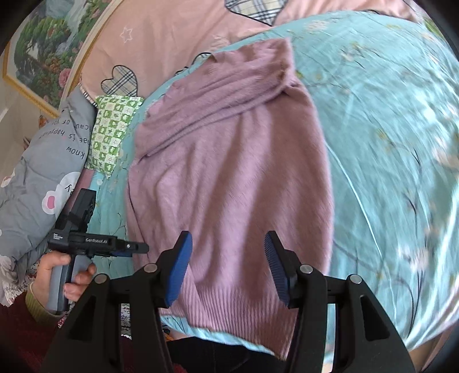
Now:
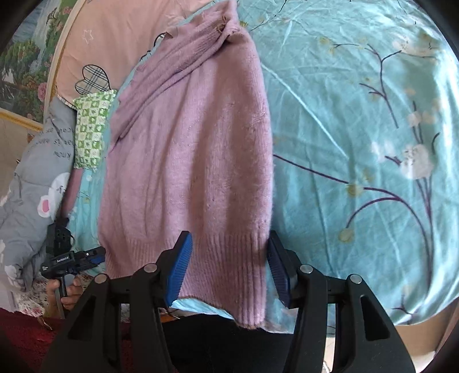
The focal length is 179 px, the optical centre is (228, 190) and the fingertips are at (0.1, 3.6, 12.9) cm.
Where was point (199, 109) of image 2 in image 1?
[256, 166]
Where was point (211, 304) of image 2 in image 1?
[249, 340]
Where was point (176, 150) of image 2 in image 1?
[233, 206]
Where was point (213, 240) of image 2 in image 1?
[268, 297]
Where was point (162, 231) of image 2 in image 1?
[209, 279]
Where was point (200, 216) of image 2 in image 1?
[253, 274]
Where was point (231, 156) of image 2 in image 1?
[297, 236]
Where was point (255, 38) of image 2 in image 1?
[315, 102]
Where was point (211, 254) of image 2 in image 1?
[263, 307]
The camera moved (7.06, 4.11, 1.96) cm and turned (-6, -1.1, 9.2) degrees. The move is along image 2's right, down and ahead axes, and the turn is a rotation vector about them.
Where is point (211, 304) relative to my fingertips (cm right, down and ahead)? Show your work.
Same point in image 1: (249, 340)
Lens distortion: too large to triangulate
Depth ~ 14.6 cm
Right of the camera ~ -1.6 cm
Down from the camera ~ 11.0 cm
Offset = (right, down, depth) - fingertips = (-1.6, 11.0, 14.6) - (0.1, 3.6, 12.9) = (-1.7, 7.4, 1.7) cm
Between the fingers? no
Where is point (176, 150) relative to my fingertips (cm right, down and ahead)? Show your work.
Same point in image 1: (233, 206)
Lens distortion: small
With the camera's turn undone = (233, 206) rotated by (6, 1.1, -9.2) degrees = (237, 186)
Parallax in x = 237 - 176 = 61 px
Pixels from centre = 237 - 228 = 9 px
Depth = (focal length * move right - pixels from centre * move ahead) / parallax = (179 * 7.06 - 9 * 1.96) / 61 = (1263.74 - 17.64) / 61 = 1246.1 / 61 = 20.4 cm
Right of the camera ~ -6.2 cm
Down from the camera ~ -4.7 cm
Offset = (right, down, depth) - fingertips = (-6.2, -4.7, 20.4) - (0.1, 3.6, 12.9) = (-6.3, -8.3, 7.5) cm
Between the fingers? no
